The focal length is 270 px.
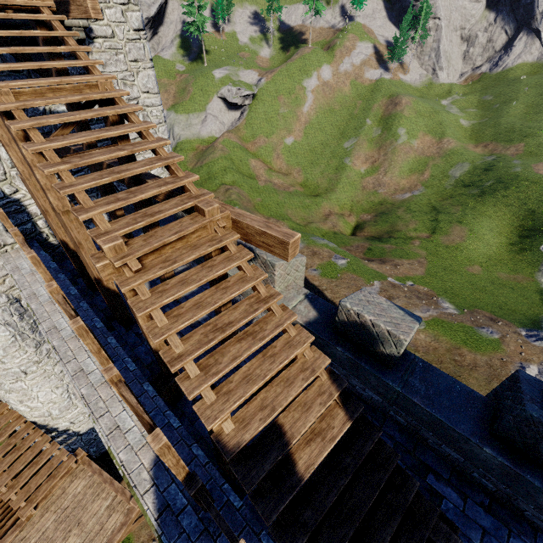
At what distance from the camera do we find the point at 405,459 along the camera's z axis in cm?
505

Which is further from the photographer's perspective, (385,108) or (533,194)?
(385,108)

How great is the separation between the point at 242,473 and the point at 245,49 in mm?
78542

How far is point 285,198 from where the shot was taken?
144 ft

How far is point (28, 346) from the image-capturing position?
8688 mm

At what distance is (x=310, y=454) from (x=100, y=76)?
6.46 meters

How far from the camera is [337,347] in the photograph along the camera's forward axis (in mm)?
5625

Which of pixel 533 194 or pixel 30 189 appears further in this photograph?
pixel 533 194

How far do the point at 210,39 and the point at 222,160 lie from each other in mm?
37079

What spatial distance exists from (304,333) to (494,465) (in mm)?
3729

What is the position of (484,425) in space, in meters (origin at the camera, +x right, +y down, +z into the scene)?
(3.54, 2.56, 4.52)

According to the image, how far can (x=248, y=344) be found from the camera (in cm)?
362

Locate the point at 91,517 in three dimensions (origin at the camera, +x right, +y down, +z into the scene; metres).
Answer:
(-5.95, 8.11, 8.96)

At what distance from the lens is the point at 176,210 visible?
13.0 feet

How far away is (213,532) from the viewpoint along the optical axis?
3.55 metres

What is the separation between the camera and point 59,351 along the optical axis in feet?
18.1

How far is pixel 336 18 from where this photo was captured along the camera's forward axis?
62.1 meters

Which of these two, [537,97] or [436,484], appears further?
[537,97]

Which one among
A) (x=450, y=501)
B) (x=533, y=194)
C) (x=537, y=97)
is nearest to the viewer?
(x=450, y=501)

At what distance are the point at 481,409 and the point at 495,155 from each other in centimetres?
5538

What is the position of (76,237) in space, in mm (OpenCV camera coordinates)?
(-3827, -659, 5336)

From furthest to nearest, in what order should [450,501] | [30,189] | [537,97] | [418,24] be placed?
[418,24], [537,97], [30,189], [450,501]

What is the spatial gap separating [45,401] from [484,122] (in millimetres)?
70388
